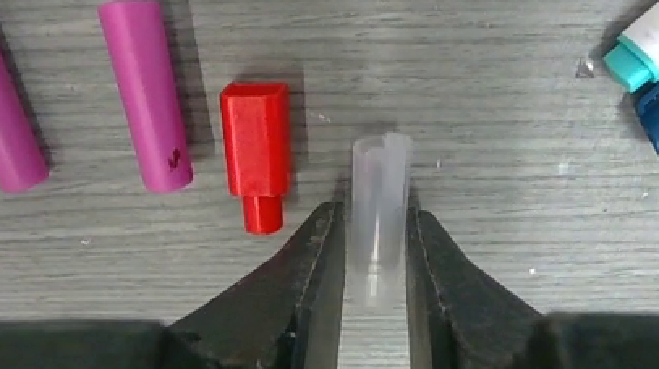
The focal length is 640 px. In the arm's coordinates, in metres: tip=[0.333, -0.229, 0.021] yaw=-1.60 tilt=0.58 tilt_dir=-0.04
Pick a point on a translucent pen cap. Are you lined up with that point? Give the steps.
Translucent pen cap: pixel (374, 279)
Where the gripper would land: (371, 220)
Error right in the picture ≈ 0.001 m
Error up in the picture ≈ -0.016 m
Picture right, in the arm's axes = (cos(yaw), sin(yaw)) = (cos(-1.60), sin(-1.60)) = (-0.029, -1.000)
Picture up, in the arm's axes = (-sin(yaw), cos(yaw)) = (1.000, -0.029)
Move = error right × picture right + error up × picture up = 0.001 × (-0.029, -1.000) + (-0.016) × (1.000, -0.029) = (-0.016, -0.001) m
New position = tip + move = (0.333, -0.229) + (-0.016, -0.001) = (0.317, -0.230) m
Length of the move = √((-0.016)² + (-0.001)²) = 0.016 m
Lined up (within 0.02 m)? 0.016 < 0.02, so yes
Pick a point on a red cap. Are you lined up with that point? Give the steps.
Red cap: pixel (256, 120)
Where the gripper would land: (371, 220)
Error right in the picture ≈ -0.024 m
Error up in the picture ≈ 0.025 m
Picture right, in the arm's axes = (cos(yaw), sin(yaw)) = (cos(-1.60), sin(-1.60)) = (-0.029, -1.000)
Picture up, in the arm's axes = (-sin(yaw), cos(yaw)) = (1.000, -0.029)
Move = error right × picture right + error up × picture up = -0.024 × (-0.029, -1.000) + 0.025 × (1.000, -0.029) = (0.026, 0.023) m
New position = tip + move = (0.333, -0.229) + (0.026, 0.023) = (0.359, -0.206) m
Length of the move = √(0.026² + 0.023²) = 0.035 m
Lined up (within 0.02 m)? 0.035 ≥ 0.02, so no
